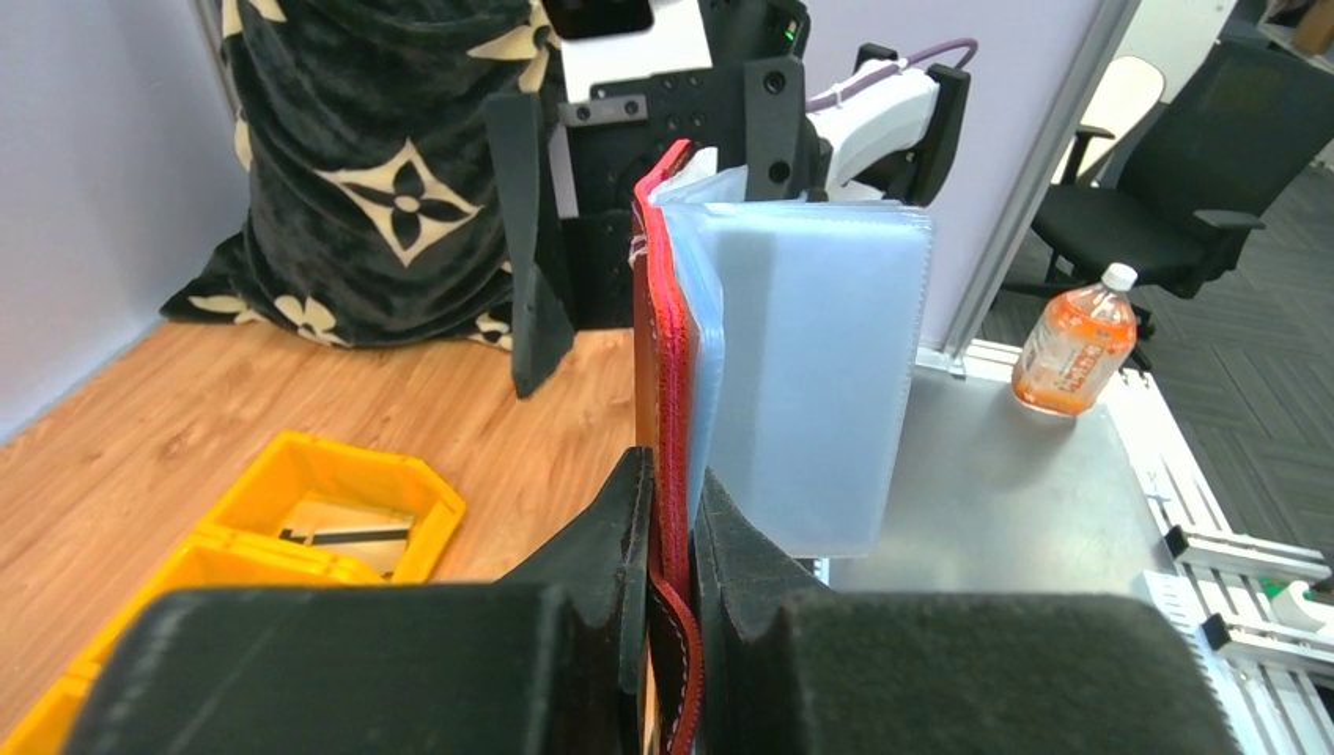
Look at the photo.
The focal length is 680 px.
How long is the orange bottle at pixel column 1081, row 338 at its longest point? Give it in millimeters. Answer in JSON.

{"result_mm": 200}

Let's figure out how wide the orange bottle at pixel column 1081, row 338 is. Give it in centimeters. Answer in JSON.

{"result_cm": 10.7}

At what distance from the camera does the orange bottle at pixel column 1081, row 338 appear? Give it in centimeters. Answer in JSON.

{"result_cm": 79.9}

